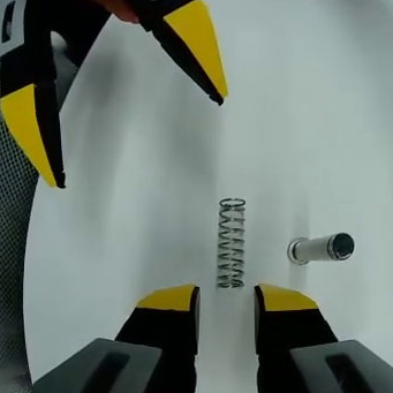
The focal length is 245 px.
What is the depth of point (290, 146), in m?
0.161
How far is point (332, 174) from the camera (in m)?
0.154
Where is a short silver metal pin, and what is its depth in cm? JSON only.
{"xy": [322, 248], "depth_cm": 9.2}
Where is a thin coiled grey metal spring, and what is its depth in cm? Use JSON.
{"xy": [232, 241], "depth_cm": 14.1}
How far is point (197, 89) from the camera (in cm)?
17.8
